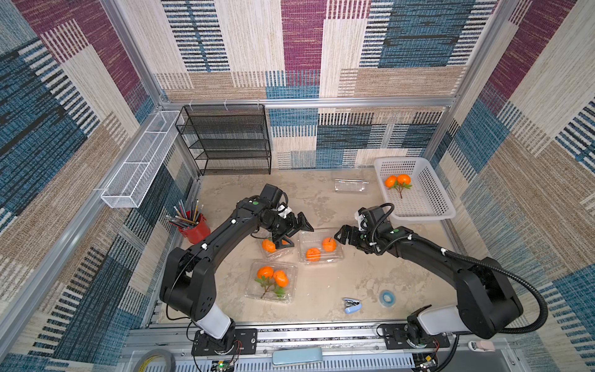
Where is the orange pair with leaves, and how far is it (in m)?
(399, 181), 1.118 m
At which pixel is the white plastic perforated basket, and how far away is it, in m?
(413, 189), 1.139 m
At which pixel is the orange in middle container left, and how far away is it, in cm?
(313, 254), 89.4 cm
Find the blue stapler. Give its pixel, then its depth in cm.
(354, 305), 80.3 cm
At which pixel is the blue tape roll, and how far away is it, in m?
(387, 298), 0.830 m
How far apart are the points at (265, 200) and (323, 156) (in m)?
0.612
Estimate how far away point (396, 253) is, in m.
0.636
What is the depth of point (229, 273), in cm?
89.4
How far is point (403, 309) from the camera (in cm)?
81.0
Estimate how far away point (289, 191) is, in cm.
114.0
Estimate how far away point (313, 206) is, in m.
1.089
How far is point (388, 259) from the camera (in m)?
0.919
